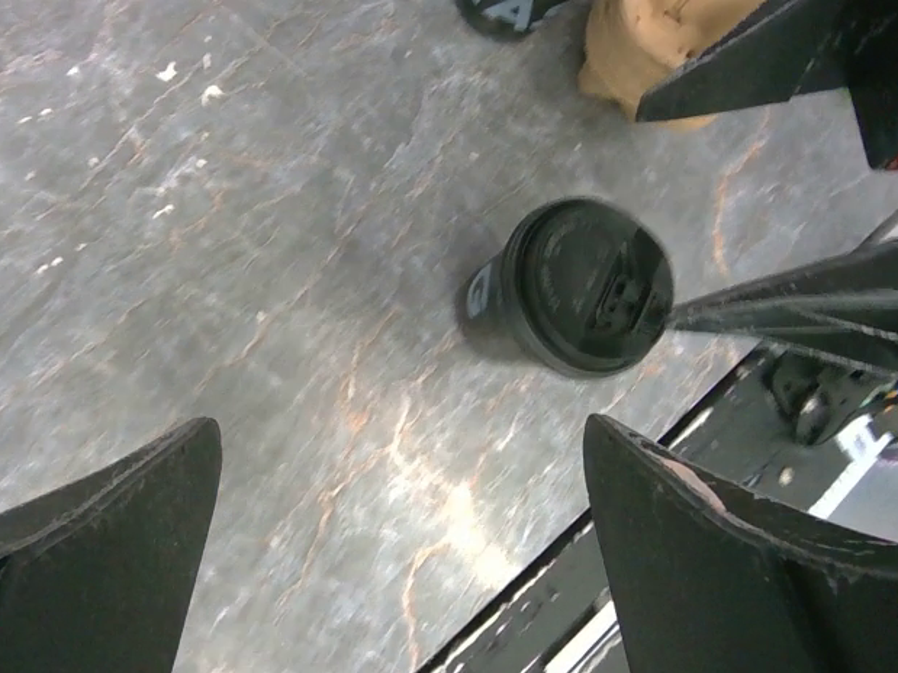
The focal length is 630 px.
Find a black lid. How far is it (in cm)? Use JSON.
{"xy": [591, 264], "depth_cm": 29.1}
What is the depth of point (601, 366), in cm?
29.3
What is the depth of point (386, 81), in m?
0.382
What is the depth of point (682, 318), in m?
0.214
